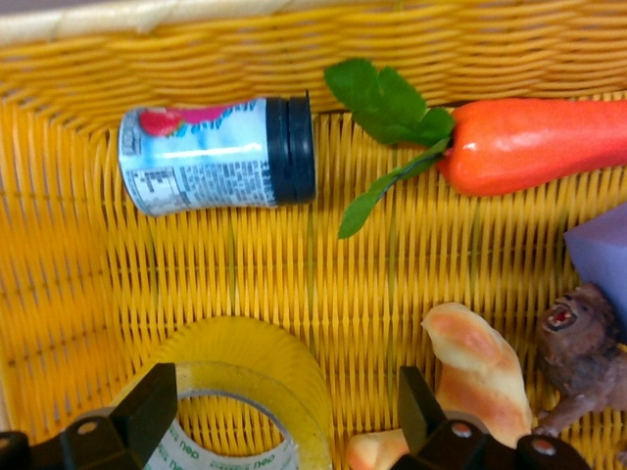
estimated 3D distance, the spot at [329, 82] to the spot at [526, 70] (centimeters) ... 8.6
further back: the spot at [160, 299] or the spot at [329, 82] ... spot at [160, 299]
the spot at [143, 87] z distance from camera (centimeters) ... 16.2
